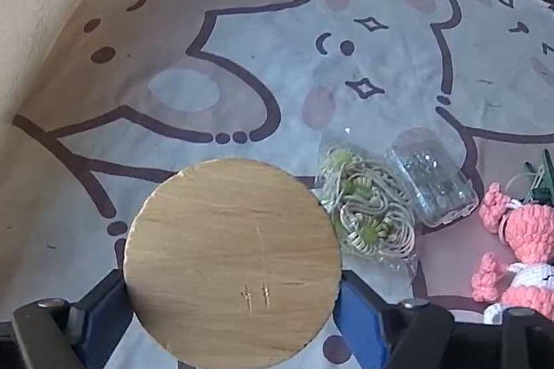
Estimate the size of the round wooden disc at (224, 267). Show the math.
True size ~ 5.6 cm
Edges: (130, 299), (333, 232)
Size in the image = sqrt((333 - 130)**2 + (299 - 232)**2) = 214 px
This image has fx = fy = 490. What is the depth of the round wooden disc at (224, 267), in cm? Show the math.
Depth = focal length * true size / size in the image = 490 * 5.6 / 214 = 12.8 cm
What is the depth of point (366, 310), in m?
0.106
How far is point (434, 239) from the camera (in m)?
0.338
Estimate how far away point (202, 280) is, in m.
0.124
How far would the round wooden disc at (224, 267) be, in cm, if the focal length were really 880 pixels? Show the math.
Depth = focal length * true size / size in the image = 880 * 5.6 / 214 = 23.0 cm
